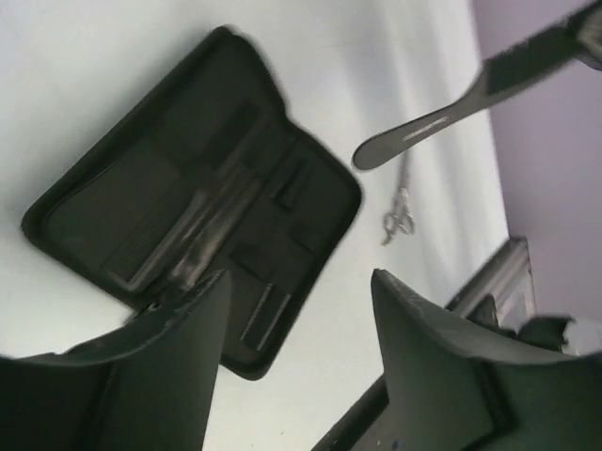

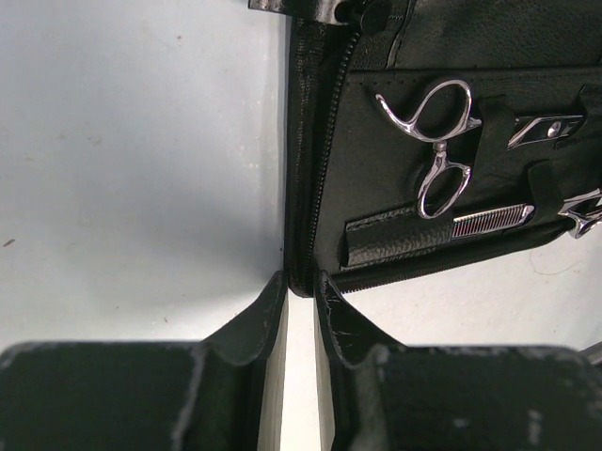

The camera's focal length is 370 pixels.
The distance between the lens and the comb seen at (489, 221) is 17.2 centimetres.
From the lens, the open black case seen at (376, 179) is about 13.3 centimetres away.
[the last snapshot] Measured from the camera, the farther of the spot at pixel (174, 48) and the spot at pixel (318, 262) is the spot at pixel (318, 262).
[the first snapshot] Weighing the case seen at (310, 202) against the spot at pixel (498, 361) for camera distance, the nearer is the spot at pixel (498, 361).
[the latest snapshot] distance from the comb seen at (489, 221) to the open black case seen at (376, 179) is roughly 7.4 centimetres
